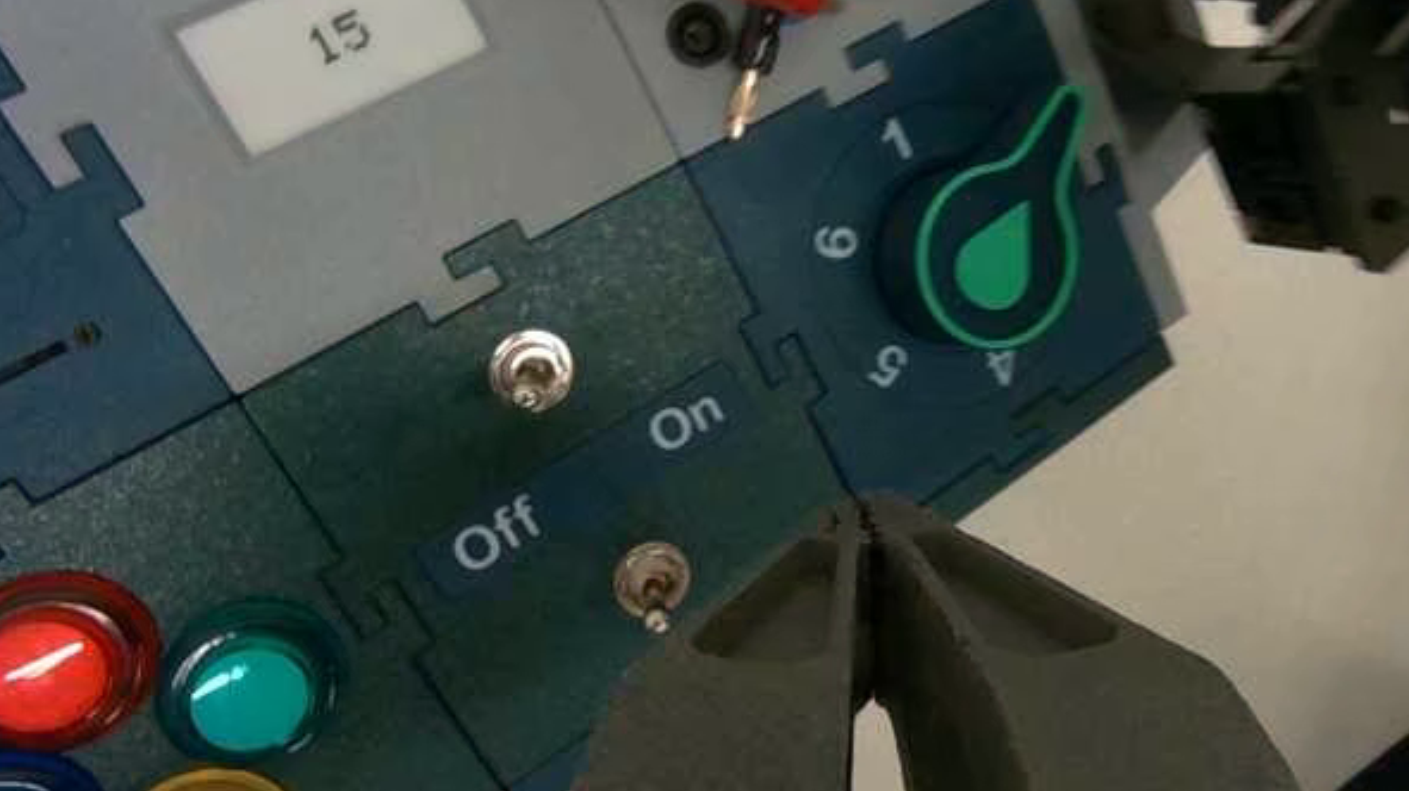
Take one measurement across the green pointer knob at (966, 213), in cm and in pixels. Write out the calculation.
Real size ≈ 4.4 cm
Edges: (887, 210), (1075, 219)
Apparent size = sqrt((1075 - 887)^2 + (219 - 210)^2) = 188 px
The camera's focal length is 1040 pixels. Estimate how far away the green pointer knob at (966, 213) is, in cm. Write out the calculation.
Depth = focal length * real size / apparent size = 1040 * 4.4 / 188 = 24.3 cm
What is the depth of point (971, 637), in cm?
9.0
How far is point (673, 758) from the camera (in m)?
0.07
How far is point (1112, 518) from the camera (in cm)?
39.1
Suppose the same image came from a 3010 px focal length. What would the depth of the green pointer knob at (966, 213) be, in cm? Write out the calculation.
Depth = focal length * real size / apparent size = 3010 * 4.4 / 188 = 70.4 cm
